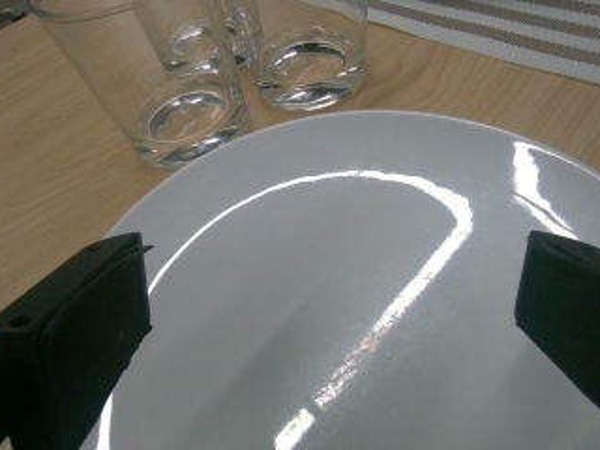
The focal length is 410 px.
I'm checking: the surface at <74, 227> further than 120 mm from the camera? Yep.
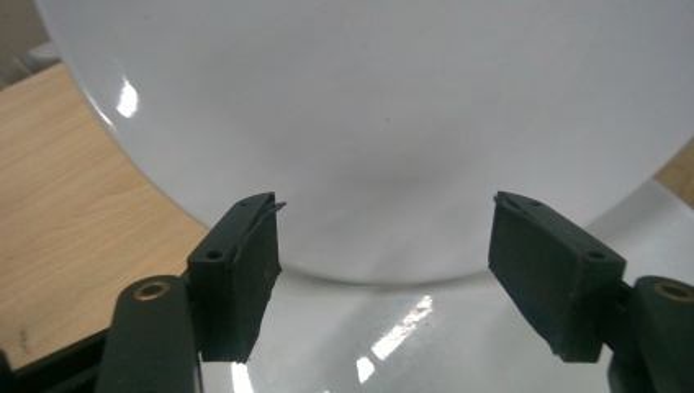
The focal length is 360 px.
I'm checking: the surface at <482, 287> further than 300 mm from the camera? Nope.
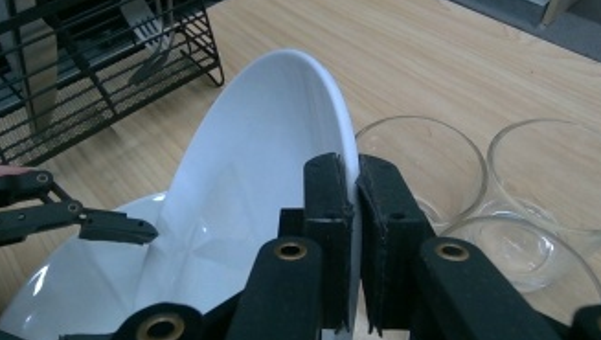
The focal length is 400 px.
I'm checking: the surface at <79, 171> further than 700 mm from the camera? Nope.
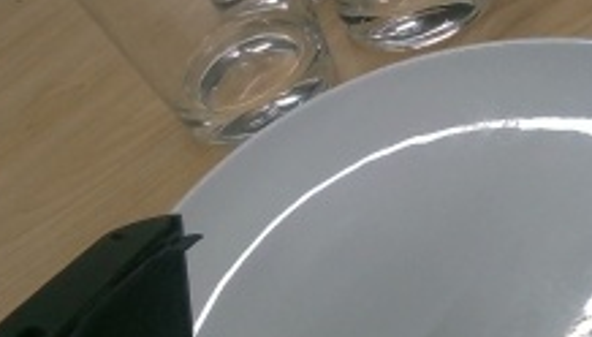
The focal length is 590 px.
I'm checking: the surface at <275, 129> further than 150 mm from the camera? Yep.
